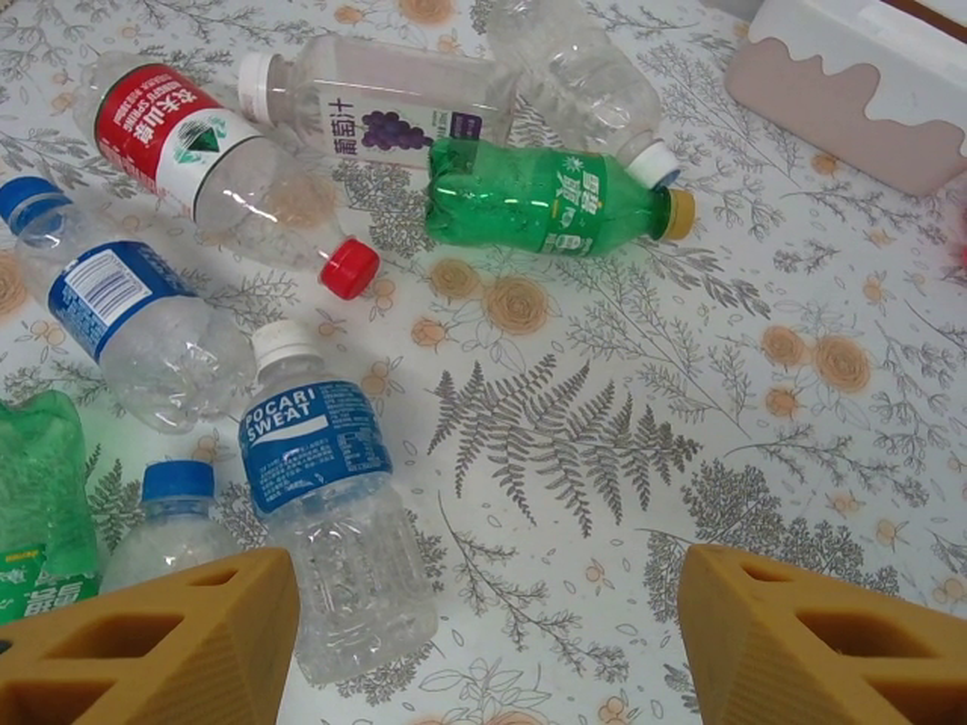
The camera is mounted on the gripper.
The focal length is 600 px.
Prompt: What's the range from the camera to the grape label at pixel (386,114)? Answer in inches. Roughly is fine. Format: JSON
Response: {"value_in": 13}

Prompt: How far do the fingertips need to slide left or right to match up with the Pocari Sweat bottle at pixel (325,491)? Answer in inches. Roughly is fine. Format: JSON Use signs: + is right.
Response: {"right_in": -3}

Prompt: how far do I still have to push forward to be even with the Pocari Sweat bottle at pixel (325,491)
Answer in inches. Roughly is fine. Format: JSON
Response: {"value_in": 5}

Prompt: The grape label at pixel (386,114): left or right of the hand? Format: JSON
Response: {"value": "left"}

